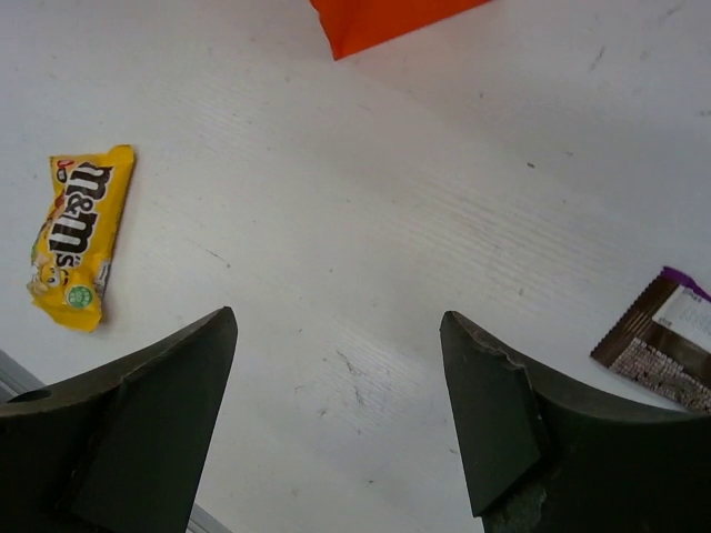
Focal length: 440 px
From the lens, the spot at pixel (307, 293) is about 28.2 cm away.
From the lens, the spot at pixel (174, 189) is about 30.7 cm away.
Along the camera's viewing axis, the spot at pixel (434, 360) is 26.2 cm out.
Seen from the camera, of the spot at pixel (19, 98) and the spot at pixel (239, 505) the further one is the spot at pixel (19, 98).
As the crow flies, the spot at pixel (19, 98) to the spot at pixel (250, 257) is 24.2 cm.
The spot at pixel (216, 298) is at a depth of 29.7 cm.
Judging by eye, the spot at pixel (250, 257) is 29.2 cm from the camera.
As the crow flies, the spot at pixel (307, 293) to the spot at pixel (174, 189) is 12.4 cm.
